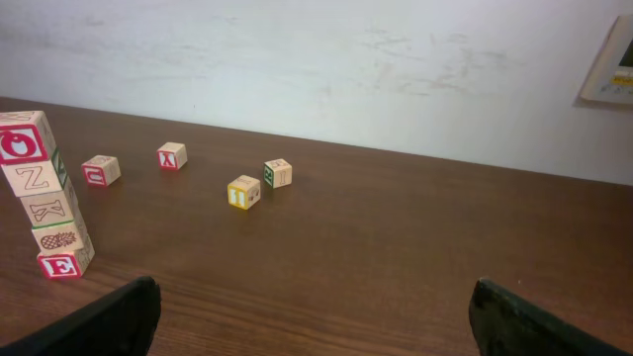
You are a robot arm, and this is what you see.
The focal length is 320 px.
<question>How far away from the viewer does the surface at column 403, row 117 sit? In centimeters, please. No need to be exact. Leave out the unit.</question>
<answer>59</answer>
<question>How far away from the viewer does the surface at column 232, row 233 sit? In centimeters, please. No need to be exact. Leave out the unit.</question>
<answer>37</answer>
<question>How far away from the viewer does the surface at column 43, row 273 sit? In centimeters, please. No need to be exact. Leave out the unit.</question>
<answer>30</answer>
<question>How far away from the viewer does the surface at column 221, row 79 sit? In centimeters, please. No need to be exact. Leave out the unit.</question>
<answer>62</answer>
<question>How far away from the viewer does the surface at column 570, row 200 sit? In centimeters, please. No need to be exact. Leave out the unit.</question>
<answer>52</answer>
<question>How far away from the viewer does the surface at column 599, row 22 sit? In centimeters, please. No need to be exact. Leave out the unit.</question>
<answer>48</answer>
